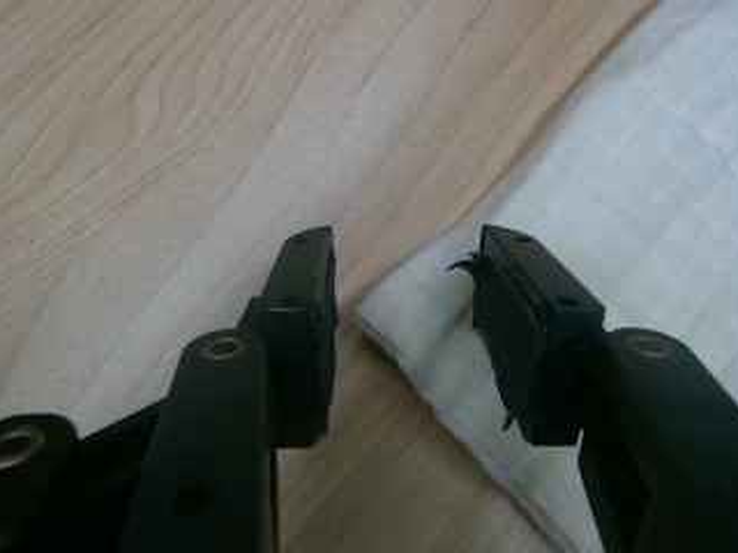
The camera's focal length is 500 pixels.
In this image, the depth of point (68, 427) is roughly 6.1cm.
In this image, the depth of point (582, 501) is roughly 10.8cm.
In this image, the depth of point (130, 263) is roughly 12.1cm.
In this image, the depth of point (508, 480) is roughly 10.9cm.
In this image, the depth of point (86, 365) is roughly 11.5cm.
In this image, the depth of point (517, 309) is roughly 8.3cm.
